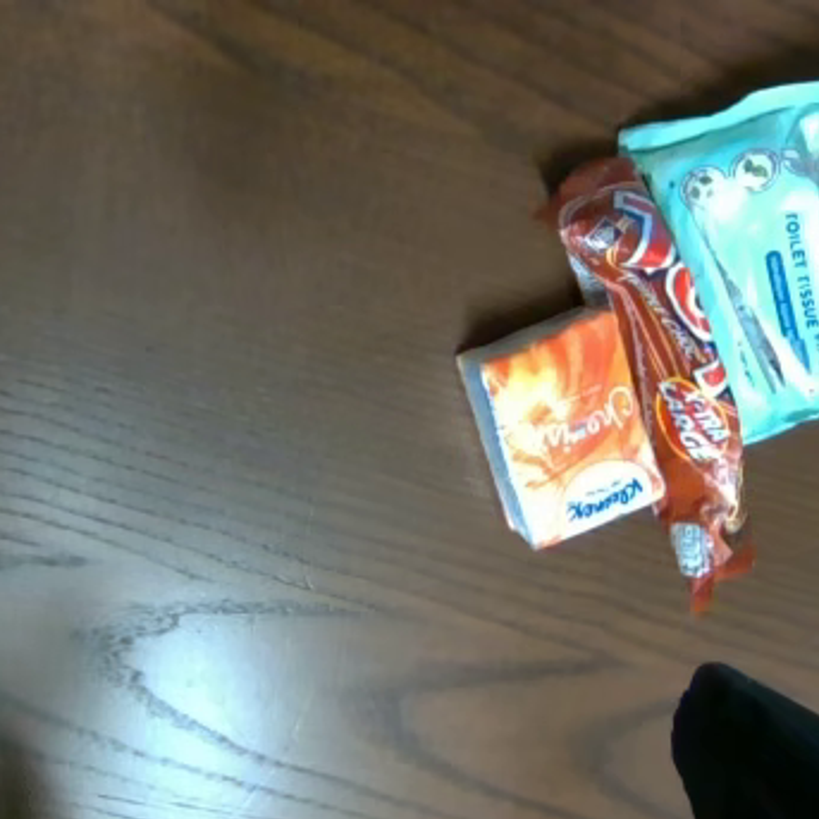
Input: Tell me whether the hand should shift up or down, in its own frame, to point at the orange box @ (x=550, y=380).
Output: Down.
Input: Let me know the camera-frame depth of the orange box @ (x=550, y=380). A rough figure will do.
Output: 26 centimeters.
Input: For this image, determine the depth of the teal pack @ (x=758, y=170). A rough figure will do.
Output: 25 centimeters.
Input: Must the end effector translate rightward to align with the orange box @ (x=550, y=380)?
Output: Yes.
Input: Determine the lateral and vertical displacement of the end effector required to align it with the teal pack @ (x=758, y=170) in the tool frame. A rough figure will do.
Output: Right 15 centimeters, up 4 centimeters.
